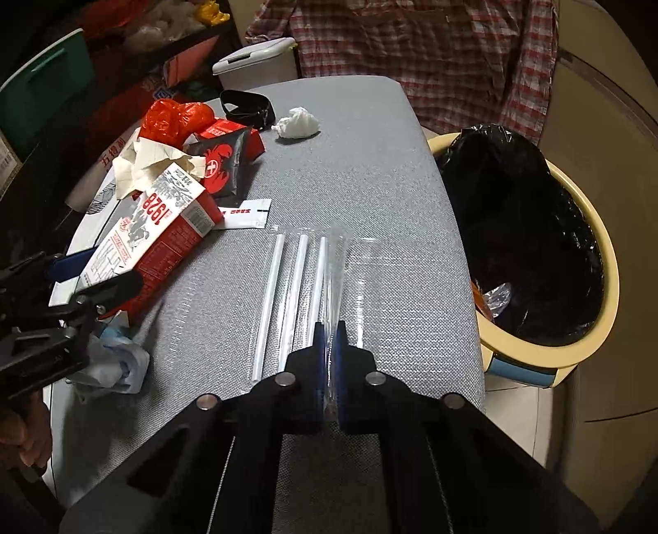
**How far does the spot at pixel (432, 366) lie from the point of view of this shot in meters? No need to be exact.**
It's about 0.11 m away.

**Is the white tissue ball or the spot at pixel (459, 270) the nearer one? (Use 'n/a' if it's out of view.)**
The spot at pixel (459, 270), I think.

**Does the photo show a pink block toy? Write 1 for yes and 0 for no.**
0

